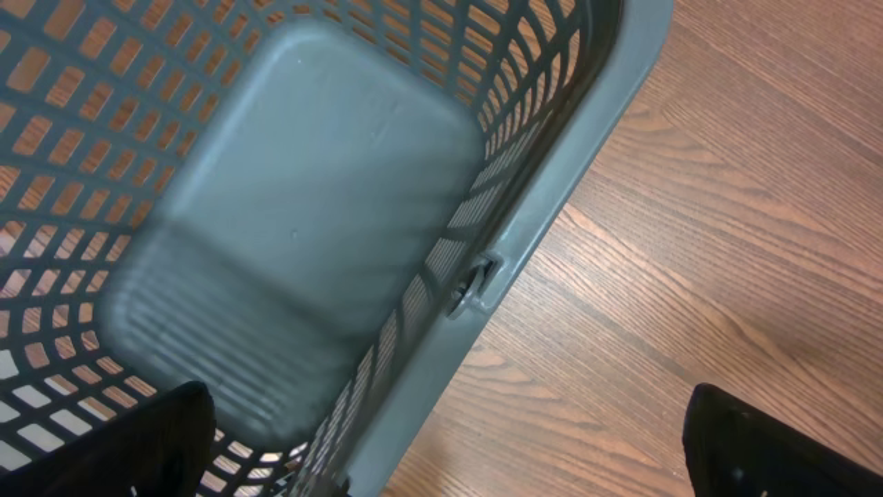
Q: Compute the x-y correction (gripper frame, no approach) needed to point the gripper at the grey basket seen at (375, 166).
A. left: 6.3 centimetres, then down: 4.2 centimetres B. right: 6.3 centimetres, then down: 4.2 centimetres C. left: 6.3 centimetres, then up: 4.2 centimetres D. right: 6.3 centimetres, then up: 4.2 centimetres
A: A
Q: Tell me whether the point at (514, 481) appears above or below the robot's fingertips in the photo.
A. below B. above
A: A
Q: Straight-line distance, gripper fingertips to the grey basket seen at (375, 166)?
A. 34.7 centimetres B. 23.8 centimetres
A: A
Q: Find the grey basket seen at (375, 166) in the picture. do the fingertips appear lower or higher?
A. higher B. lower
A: B
